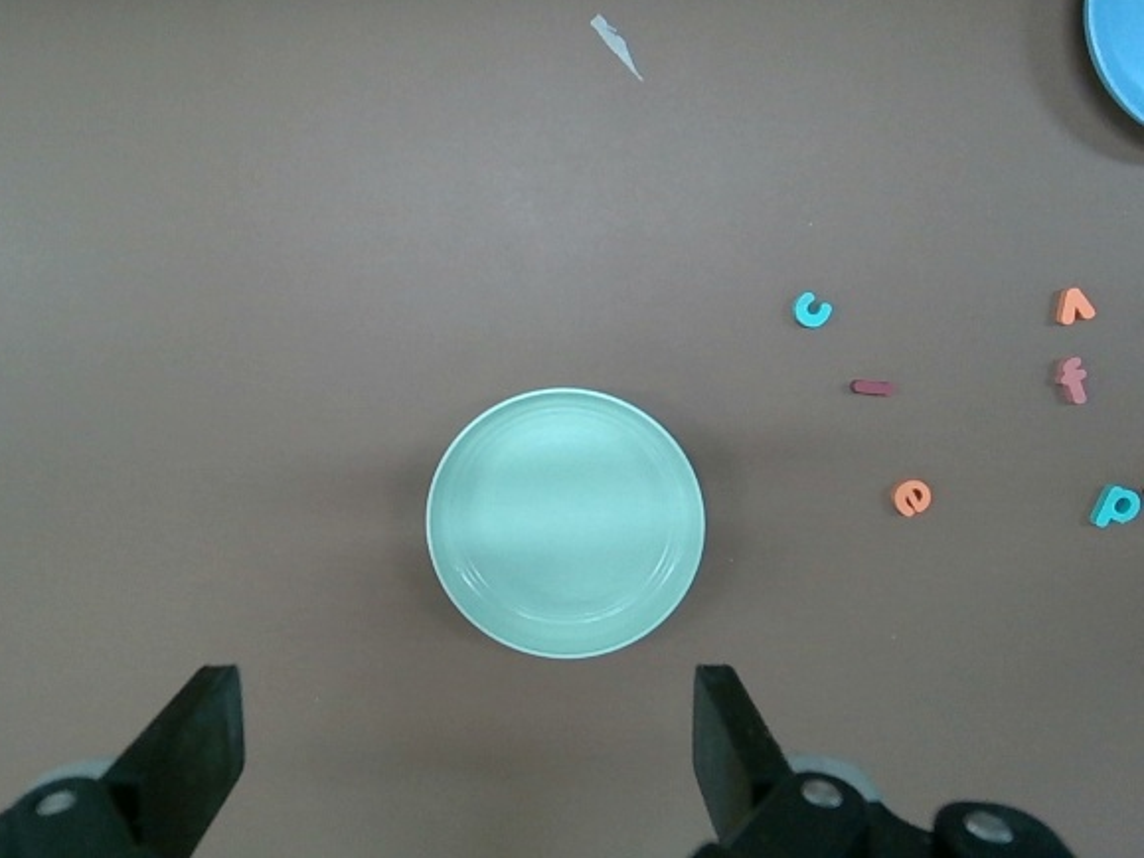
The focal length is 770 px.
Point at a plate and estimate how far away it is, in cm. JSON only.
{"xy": [566, 511], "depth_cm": 56.1}
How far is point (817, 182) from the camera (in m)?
0.532
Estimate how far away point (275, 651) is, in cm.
58.9
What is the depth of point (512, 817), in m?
0.595
